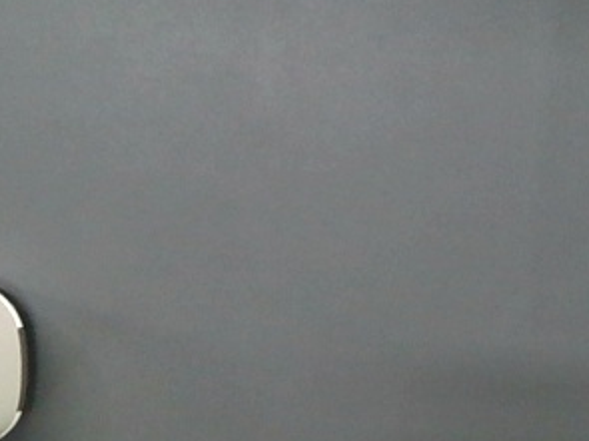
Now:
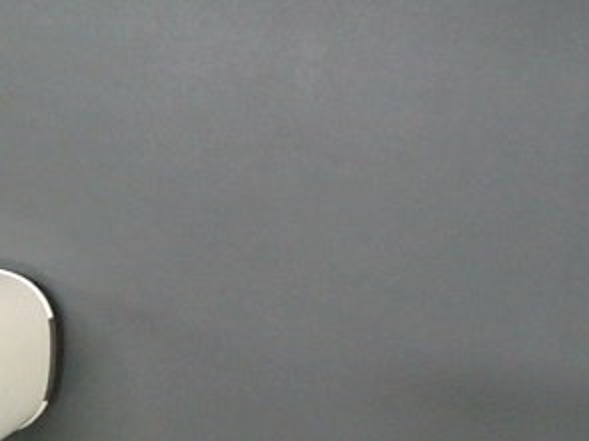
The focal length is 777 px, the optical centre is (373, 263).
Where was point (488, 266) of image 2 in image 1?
[457, 256]
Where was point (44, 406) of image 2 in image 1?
[19, 416]
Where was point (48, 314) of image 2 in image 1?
[18, 324]
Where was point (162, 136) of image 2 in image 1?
[124, 140]
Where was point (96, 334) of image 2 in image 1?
[68, 342]
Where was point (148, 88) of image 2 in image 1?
[107, 92]
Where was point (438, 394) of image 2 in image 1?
[413, 387]
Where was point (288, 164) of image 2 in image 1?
[251, 162]
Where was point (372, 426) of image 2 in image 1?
[349, 422]
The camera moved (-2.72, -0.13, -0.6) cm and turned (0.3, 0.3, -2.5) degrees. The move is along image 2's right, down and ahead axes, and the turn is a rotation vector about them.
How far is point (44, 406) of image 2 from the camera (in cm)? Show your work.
Match in image 1: (19, 416)
Lens distortion: small
With the camera's turn undone = (19, 416) rotated by (-0.3, -0.3, 2.5) degrees = (7, 405)
Shift in x = 7 − 44 = -37 px
Pixels from centre = 7 − 373 = -366 px
Depth = (focal length × move right − pixels from centre × move ahead) ÷ shift = (777 × (-2.72) − (-366) × (-0.6)) ÷ (-37) = (-2113.44 − 219.6) ÷ (-37) = -2333.04 ÷ (-37) = 63.1 cm
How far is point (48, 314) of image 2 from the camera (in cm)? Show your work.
Match in image 1: (18, 324)
Lens distortion: small
With the camera's turn undone = (18, 324) rotated by (-0.3, -0.3, 2.5) degrees = (11, 313)
Shift in x = 11 − 48 = -37 px
Pixels from centre = 11 − 373 = -362 px
Depth = (focal length × move right − pixels from centre × move ahead) ÷ shift = (777 × (-2.72) − (-362) × (-0.6)) ÷ (-37) = (-2113.44 − 217.2) ÷ (-37) = -2330.64 ÷ (-37) = 63.0 cm
